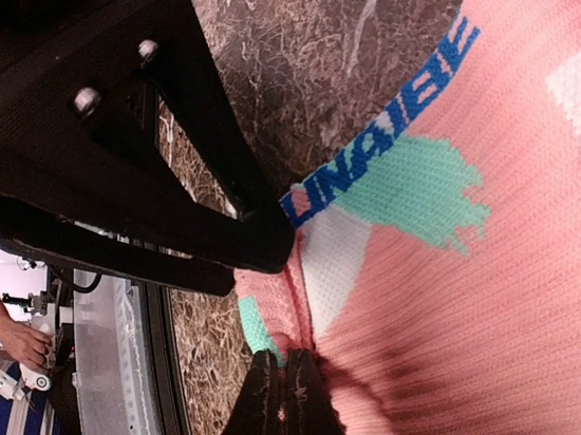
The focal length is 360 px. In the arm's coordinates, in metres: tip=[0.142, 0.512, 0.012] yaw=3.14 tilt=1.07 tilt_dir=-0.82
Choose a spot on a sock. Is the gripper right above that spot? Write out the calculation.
Sock: pixel (453, 284)
Spot straight below the gripper: (300, 362)
Error right in the picture ≈ 0.049 m
Error up in the picture ≈ 0.023 m
Picture right, in the arm's axes = (cos(yaw), sin(yaw)) = (cos(3.14), sin(3.14)) = (-1.000, 0.002)
Picture up, in the arm's axes = (-sin(yaw), cos(yaw)) = (-0.002, -1.000)
Move = error right × picture right + error up × picture up = 0.049 × (-1.000, 0.002) + 0.023 × (-0.002, -1.000) = (-0.049, -0.023) m
Target = tip + move = (0.142, 0.512) + (-0.049, -0.023) = (0.093, 0.489) m
Length of the move = √((-0.049)² + (-0.023)²) = 0.054 m
Lined up (within 0.02 m)? 0.054 ≥ 0.02, so no
